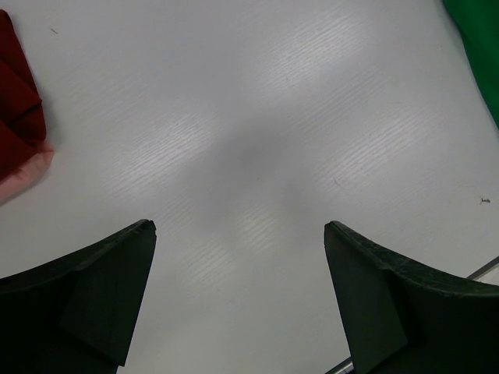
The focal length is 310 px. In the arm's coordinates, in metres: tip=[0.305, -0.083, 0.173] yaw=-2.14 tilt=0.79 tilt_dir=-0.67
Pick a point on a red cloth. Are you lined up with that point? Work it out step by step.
Red cloth: at (23, 132)
Going straight down, the gripper lands at: (229, 190)
Offset right in the image ≈ -0.174 m
Offset up in the image ≈ 0.055 m
Image right, in the arm's axes = (cos(yaw), sin(yaw)) = (cos(-2.14), sin(-2.14)) = (-0.539, -0.842)
Image up, in the arm's axes = (-sin(yaw), cos(yaw)) = (0.842, -0.539)
Move = offset right · image right + offset up · image up = -0.174 · (-0.539, -0.842) + 0.055 · (0.842, -0.539) = (0.140, 0.117) m
New position = tip + move = (0.305, -0.083) + (0.140, 0.117) = (0.445, 0.034) m
Distance to move = √(0.140² + 0.117²) = 0.182 m
Lined up (within 0.02 m)? 0.182 ≥ 0.02, so no
